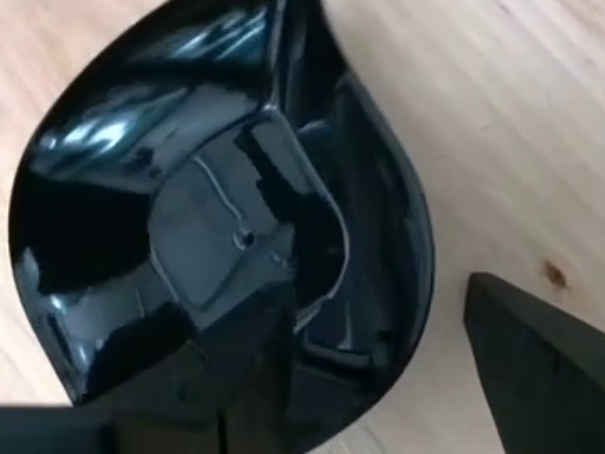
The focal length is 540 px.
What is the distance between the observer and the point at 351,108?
96 mm

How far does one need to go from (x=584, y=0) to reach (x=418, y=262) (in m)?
0.06

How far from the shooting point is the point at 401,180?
0.10 metres

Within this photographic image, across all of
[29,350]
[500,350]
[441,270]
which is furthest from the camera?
[29,350]

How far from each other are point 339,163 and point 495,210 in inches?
1.38

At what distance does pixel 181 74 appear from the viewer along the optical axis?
0.10 meters

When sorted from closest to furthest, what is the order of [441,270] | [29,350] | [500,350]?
1. [500,350]
2. [441,270]
3. [29,350]

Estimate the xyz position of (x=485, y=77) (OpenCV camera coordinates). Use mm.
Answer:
(36, -29, 105)

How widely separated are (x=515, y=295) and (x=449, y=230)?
0.02m

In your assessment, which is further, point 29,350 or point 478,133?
point 29,350

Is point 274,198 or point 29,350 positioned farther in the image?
point 29,350

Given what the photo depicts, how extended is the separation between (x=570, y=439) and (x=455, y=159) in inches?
2.27

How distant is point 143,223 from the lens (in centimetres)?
10.7

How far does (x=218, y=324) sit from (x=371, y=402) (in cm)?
3.7

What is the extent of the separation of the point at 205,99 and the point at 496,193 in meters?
0.06

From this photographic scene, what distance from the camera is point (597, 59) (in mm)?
97

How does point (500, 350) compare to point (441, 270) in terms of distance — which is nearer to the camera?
point (500, 350)

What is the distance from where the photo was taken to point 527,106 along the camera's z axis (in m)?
0.10

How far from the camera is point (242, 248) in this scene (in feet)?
0.34

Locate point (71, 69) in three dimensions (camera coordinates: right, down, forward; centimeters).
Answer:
(-6.0, -4.1, 14.1)

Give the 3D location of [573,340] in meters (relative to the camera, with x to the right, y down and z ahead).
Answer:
(0.037, 0.016, 0.074)

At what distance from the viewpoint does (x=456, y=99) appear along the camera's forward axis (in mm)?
108

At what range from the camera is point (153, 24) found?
0.10 m
